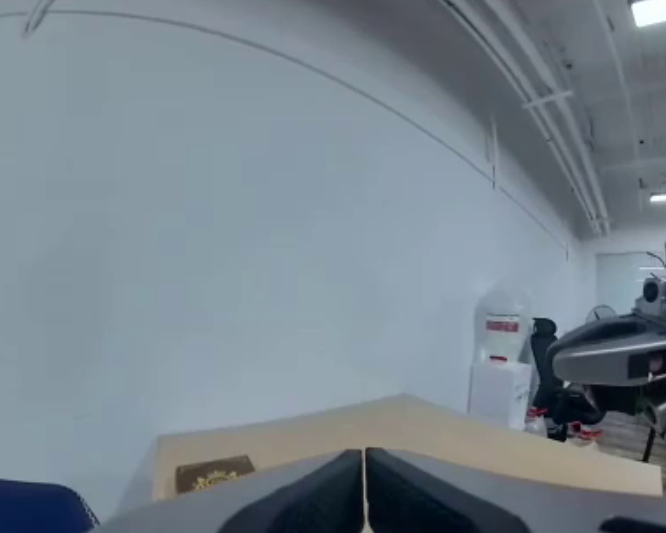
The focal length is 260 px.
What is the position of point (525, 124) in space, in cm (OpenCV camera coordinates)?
(208.7, -169.2, 243.7)

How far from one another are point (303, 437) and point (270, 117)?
1.078 m

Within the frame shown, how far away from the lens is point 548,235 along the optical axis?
243.4 centimetres

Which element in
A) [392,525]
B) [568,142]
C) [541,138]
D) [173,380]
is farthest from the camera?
[541,138]

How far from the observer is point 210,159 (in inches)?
31.53

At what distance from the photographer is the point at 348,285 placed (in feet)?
3.318

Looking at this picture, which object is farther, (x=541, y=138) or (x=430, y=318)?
(x=541, y=138)

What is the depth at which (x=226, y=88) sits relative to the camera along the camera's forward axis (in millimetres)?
847

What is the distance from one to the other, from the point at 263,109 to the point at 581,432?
7.279 feet

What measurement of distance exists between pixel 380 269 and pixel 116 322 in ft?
3.086

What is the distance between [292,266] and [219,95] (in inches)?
25.71

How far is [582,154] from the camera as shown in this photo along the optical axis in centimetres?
186.5

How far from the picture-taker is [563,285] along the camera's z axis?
8.831 ft

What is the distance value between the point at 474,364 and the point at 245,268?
1412 mm

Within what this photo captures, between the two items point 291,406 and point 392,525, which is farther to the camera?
point 291,406

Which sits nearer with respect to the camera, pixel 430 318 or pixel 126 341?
pixel 126 341

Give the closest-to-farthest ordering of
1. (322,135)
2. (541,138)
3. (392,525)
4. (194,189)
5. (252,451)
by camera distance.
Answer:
1. (392,525)
2. (252,451)
3. (194,189)
4. (322,135)
5. (541,138)

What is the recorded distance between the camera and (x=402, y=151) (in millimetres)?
1267

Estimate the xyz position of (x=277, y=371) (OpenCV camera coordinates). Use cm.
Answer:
(-19.1, 34.3, 82.1)

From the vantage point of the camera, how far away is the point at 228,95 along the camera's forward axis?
2.784ft

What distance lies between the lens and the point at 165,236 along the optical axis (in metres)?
0.709

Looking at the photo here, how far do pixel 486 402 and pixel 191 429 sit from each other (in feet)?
4.992

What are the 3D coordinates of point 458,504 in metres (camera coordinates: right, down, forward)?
(0.034, 0.065, 0.050)
